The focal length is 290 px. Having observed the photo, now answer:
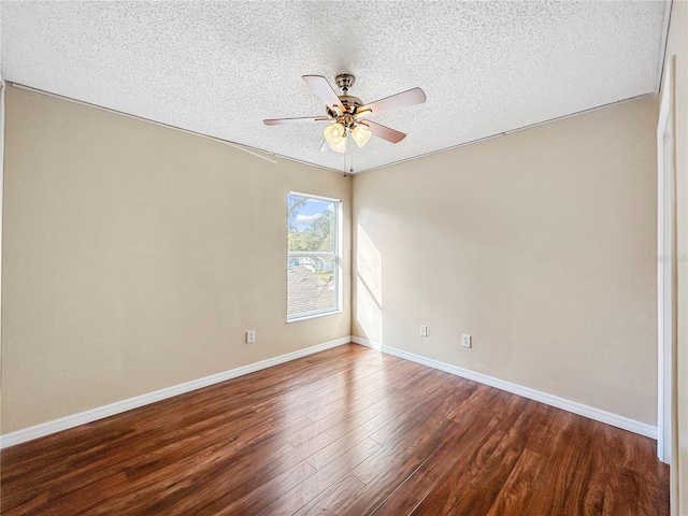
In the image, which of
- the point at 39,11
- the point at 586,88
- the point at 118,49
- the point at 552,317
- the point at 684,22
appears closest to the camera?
the point at 684,22

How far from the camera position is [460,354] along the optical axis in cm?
318

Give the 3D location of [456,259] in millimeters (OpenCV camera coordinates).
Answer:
(1223, 18, 3186)

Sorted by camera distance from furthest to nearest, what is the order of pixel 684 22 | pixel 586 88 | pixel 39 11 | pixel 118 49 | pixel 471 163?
pixel 471 163
pixel 586 88
pixel 118 49
pixel 39 11
pixel 684 22

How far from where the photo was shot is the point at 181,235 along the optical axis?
2.77 m

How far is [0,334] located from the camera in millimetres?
1973

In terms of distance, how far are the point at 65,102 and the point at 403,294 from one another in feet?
11.8

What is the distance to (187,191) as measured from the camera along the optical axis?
2.81 m

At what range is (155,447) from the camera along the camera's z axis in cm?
200

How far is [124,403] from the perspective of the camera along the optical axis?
8.05ft

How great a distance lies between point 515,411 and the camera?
2.47 metres

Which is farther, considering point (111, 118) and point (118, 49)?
point (111, 118)

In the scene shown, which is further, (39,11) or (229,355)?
(229,355)

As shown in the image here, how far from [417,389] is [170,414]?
2.20 metres

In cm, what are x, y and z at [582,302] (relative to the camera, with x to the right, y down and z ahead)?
(196, 37, 241)

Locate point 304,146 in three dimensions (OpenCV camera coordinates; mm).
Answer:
(-428, -1214, 3193)

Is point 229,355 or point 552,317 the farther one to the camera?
point 229,355

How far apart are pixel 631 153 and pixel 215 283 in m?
3.71

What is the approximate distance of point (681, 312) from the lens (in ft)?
3.98

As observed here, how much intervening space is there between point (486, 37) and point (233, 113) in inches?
75.2

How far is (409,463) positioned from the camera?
1.86 metres

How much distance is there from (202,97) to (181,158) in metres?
0.79

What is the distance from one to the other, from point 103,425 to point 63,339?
729 mm
